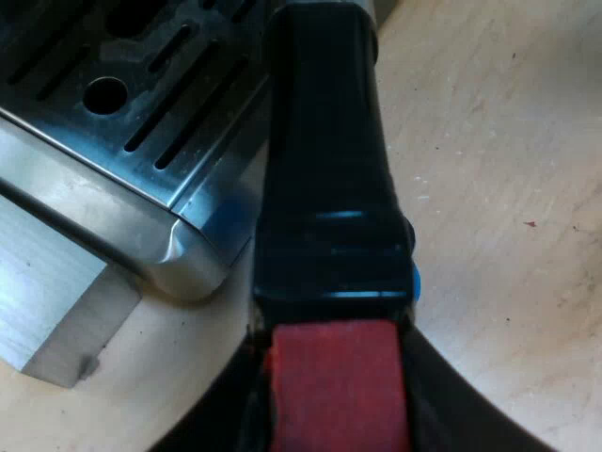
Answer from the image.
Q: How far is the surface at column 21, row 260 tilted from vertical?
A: ~90°.
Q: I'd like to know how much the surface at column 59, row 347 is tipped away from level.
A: ~90°.
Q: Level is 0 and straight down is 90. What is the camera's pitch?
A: ~67°.
